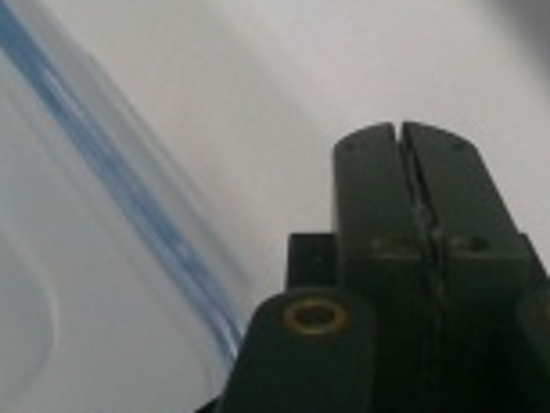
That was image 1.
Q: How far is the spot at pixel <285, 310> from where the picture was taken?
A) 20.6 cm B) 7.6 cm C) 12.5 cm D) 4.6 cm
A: B
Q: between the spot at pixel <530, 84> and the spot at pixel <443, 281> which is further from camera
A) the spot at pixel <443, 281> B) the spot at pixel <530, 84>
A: B
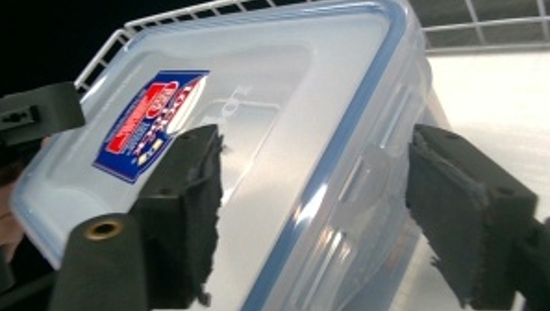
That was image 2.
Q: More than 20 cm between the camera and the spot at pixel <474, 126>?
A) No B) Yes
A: B
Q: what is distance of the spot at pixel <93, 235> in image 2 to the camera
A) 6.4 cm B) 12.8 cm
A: A
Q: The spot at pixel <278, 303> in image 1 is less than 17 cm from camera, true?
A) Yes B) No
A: A
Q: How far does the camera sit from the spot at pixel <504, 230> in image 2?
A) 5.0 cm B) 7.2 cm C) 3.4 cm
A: B
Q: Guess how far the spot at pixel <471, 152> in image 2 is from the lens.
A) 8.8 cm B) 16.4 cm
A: A
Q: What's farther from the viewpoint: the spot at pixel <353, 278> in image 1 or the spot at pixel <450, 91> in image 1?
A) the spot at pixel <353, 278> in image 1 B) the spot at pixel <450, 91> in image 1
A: B
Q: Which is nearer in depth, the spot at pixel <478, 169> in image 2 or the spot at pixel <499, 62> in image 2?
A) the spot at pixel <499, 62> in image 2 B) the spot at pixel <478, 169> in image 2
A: B
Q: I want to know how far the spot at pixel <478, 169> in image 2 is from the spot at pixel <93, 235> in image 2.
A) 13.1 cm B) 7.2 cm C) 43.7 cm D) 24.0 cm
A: B
